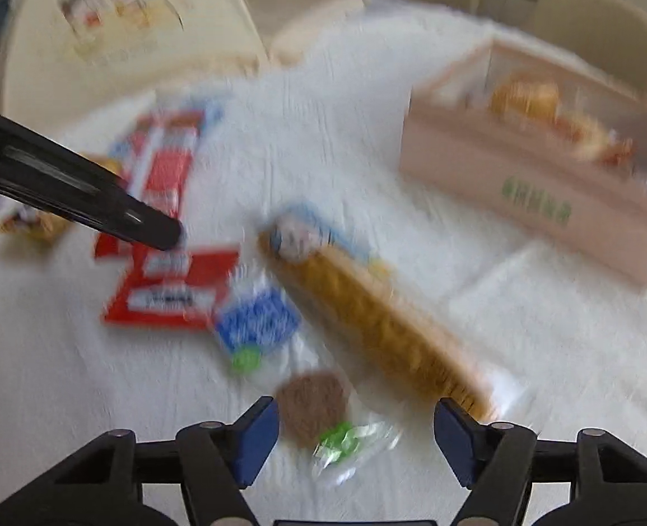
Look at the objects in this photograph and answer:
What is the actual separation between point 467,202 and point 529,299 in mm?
92

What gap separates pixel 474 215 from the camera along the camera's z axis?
284 millimetres

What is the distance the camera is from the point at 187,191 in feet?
1.046

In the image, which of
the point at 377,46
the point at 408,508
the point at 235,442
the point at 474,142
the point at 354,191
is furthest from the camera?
the point at 377,46

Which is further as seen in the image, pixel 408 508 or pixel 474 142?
pixel 474 142

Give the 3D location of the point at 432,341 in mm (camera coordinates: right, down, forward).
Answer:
(49, 35, 182)

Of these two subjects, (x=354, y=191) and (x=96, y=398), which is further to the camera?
(x=354, y=191)

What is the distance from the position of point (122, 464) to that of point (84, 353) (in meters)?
0.190

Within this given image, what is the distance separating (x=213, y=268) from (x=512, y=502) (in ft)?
0.687

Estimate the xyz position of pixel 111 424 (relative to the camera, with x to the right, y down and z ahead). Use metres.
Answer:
(-0.118, 0.084, 0.195)

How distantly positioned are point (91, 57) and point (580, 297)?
576 mm

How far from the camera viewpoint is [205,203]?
0.307m

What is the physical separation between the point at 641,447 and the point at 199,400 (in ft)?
0.810

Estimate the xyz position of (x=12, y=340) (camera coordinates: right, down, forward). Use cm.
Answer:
(-22.4, 4.7, 23.4)

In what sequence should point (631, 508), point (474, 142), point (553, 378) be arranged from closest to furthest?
point (631, 508), point (553, 378), point (474, 142)

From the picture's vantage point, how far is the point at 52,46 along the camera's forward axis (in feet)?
1.328

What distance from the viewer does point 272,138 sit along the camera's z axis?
0.360 m

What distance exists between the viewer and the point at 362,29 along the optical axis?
0.558 m

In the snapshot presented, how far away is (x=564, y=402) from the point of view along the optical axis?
0.621 ft

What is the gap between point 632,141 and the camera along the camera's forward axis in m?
0.318

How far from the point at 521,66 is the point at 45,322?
0.472 m

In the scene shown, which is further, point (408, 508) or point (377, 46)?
point (377, 46)

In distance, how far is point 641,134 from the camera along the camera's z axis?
0.309m
